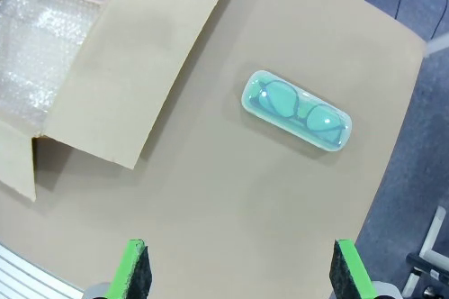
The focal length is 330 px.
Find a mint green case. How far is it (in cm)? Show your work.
Location: (270, 97)
Opposite edges: (246, 85), (348, 136)
Size in the image = √((348 − 246)² + (136 − 85)²) = 114 px
True size ≈ 15.9 cm
Depth = focal length × true size ÷ size in the image = 330 × 15.9 ÷ 114 = 46.0 cm
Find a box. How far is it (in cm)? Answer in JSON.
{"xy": [134, 50], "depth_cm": 35.8}
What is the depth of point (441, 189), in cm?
156.9
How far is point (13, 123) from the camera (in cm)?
30.7
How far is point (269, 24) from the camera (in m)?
0.45
